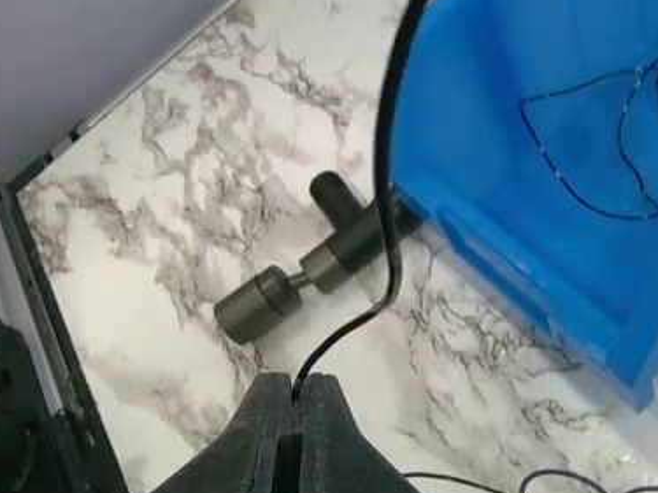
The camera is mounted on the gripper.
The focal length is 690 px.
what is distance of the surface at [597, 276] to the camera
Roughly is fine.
31 cm.
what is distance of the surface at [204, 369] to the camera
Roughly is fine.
Looks like 39 cm.
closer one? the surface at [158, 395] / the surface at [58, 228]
The surface at [158, 395] is the nearer one.
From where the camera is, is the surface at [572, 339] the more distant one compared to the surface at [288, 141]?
no
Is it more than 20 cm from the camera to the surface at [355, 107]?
yes
